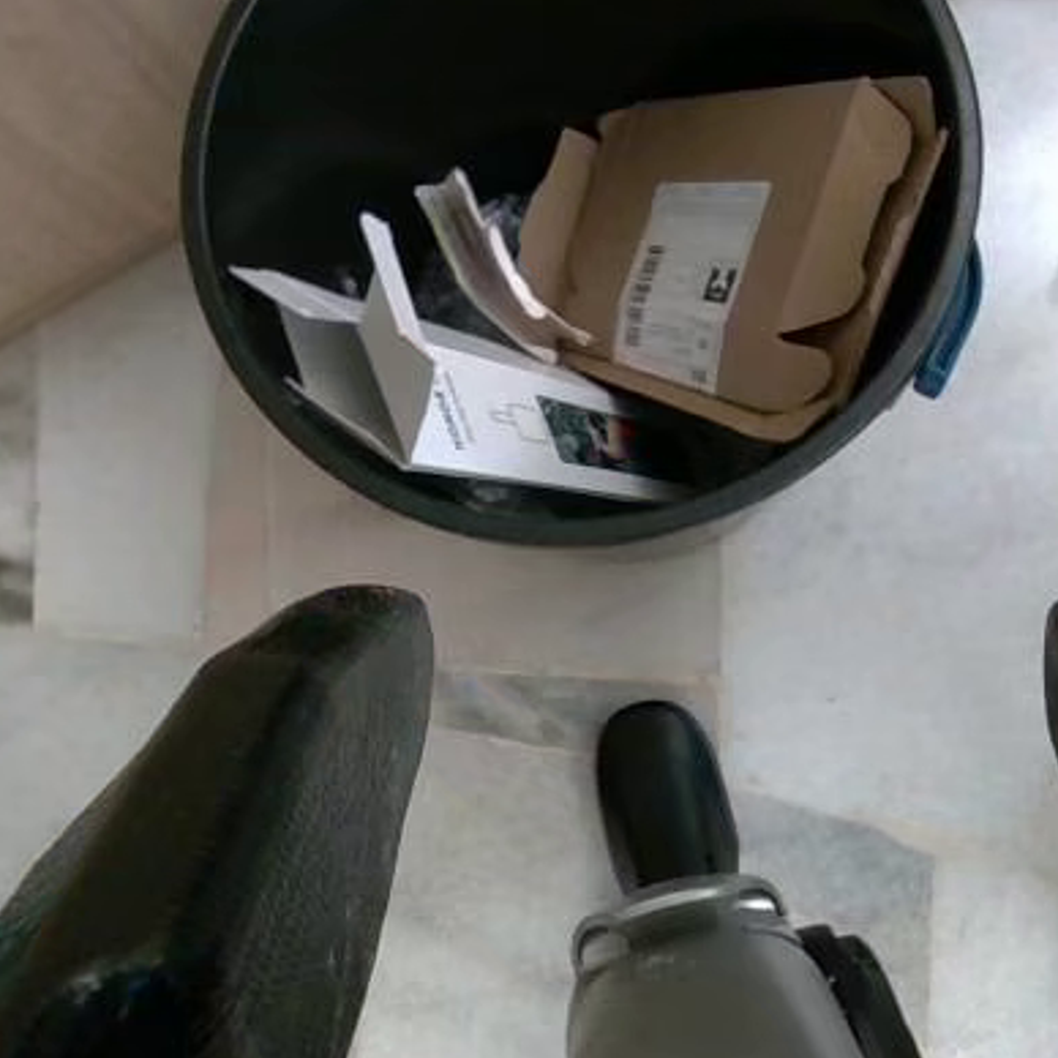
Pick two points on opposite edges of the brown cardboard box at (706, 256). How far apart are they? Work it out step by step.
True size ≈ 14.3 cm
Opposite edges: (653, 397), (769, 91)
Size in the image = √((769 − 653)² + (397 − 91)²) = 327 px
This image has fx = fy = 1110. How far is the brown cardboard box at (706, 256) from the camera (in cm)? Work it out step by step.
Depth = focal length × true size ÷ size in the image = 1110 × 14.3 ÷ 327 = 48.5 cm
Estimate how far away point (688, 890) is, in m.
0.319
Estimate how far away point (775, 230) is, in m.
0.465
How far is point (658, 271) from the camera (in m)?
0.532
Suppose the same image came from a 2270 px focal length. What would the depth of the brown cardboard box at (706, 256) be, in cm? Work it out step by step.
Depth = focal length × true size ÷ size in the image = 2270 × 14.3 ÷ 327 = 99.3 cm
